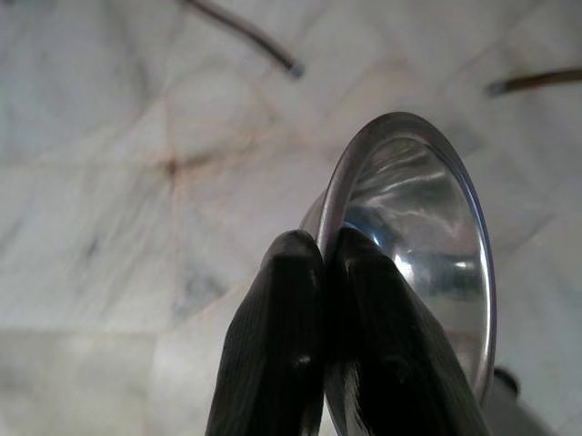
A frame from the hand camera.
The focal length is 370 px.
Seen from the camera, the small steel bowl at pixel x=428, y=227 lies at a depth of 18 cm.
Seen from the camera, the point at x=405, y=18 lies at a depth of 82 cm.
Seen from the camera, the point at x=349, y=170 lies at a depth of 10 cm.
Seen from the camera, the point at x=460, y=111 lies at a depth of 80 cm.
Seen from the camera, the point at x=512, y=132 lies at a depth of 80 cm.
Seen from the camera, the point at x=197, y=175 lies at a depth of 72 cm.
